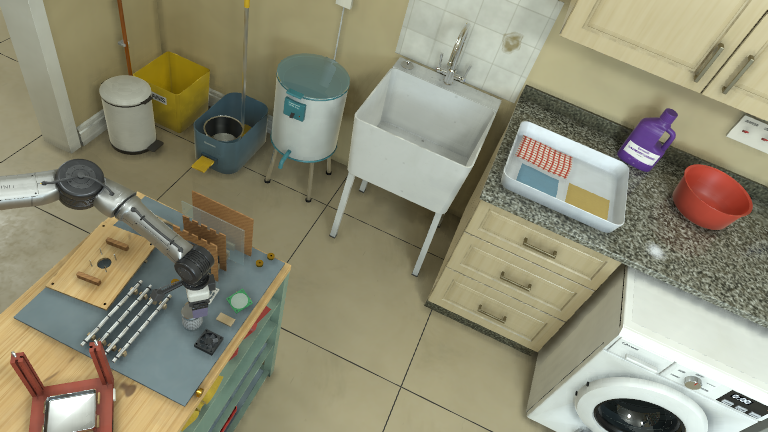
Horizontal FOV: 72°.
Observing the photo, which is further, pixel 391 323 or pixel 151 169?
pixel 151 169

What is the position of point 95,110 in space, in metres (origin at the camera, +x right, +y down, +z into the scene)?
(-1.608, -0.588, 2.971)

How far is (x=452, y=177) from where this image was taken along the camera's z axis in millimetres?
2317

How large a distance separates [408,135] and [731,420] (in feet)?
6.06

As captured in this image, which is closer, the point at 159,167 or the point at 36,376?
the point at 36,376

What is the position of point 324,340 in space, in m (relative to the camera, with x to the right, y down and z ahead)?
(-0.283, 0.591, 2.532)

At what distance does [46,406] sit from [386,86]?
76.01 inches

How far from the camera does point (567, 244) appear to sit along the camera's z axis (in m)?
2.12

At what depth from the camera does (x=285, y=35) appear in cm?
288.1

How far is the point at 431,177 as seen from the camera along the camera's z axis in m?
2.37

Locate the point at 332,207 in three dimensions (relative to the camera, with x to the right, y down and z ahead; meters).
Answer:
(-0.299, -0.049, 3.093)

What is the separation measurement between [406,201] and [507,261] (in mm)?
1068

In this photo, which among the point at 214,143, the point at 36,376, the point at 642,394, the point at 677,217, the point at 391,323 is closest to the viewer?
the point at 36,376

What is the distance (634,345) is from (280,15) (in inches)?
89.83

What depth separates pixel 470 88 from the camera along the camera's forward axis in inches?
104.51

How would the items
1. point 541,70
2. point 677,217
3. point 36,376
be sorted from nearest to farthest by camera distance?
point 36,376 < point 677,217 < point 541,70

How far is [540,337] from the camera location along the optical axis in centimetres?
255.0

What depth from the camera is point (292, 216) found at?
2.98 m

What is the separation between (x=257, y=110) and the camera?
10.643ft

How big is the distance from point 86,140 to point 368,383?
6.741 ft

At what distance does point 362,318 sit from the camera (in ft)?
8.71

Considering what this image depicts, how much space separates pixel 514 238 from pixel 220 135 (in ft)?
6.05

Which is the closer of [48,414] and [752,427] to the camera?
[48,414]
